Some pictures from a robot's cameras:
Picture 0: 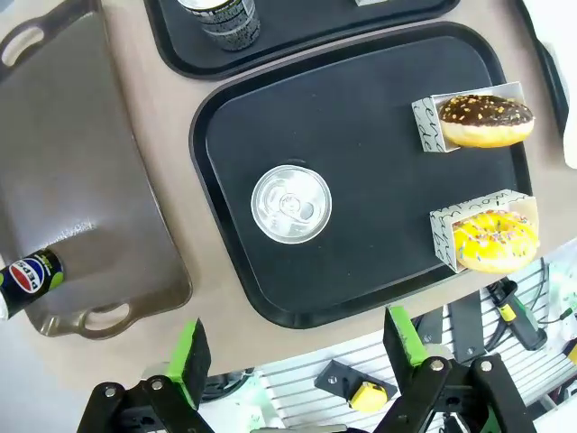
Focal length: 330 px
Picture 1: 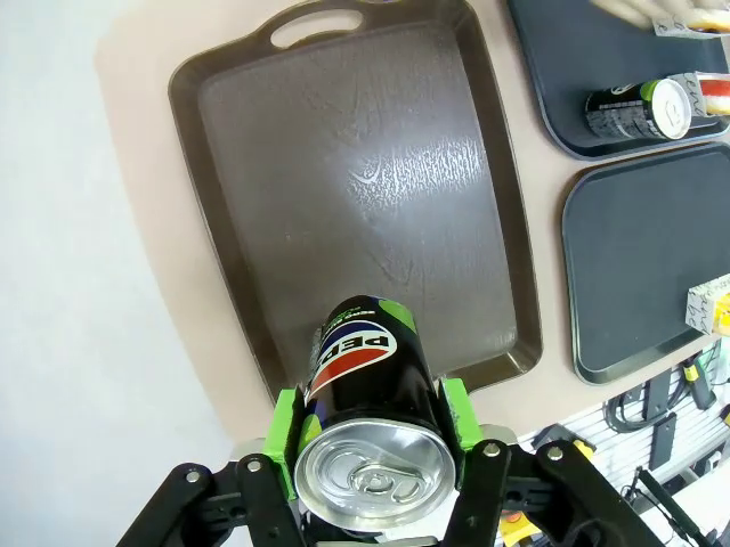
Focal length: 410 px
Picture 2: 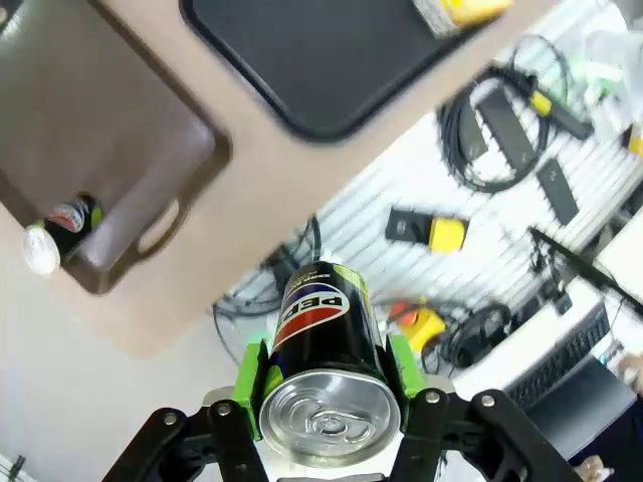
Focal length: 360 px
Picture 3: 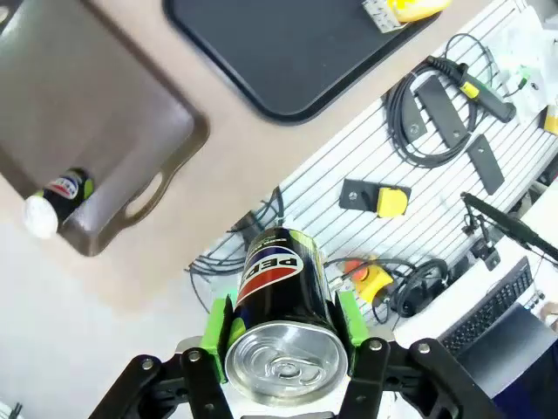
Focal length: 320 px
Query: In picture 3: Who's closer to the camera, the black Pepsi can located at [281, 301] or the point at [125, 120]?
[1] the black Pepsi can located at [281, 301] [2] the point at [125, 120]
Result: 1
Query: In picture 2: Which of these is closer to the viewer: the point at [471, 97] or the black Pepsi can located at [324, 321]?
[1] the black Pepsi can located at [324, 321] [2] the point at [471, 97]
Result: 1
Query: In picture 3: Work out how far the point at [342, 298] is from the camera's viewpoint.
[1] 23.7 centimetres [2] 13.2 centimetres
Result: 2
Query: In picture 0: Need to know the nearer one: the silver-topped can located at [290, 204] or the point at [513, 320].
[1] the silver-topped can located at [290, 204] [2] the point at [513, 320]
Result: 1
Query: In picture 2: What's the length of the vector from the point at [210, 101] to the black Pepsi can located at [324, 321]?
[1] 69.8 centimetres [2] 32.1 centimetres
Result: 2
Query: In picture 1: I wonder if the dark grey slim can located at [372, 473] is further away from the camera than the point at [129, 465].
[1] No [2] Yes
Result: 1
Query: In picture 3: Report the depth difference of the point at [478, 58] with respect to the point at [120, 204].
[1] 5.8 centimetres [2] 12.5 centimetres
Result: 2
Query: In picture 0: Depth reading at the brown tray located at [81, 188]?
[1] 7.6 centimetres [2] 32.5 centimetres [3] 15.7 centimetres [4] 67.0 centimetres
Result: 2
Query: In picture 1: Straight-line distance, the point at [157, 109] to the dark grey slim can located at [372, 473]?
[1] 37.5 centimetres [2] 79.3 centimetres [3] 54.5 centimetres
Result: 1
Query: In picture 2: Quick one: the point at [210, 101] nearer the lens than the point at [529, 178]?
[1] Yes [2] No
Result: 1
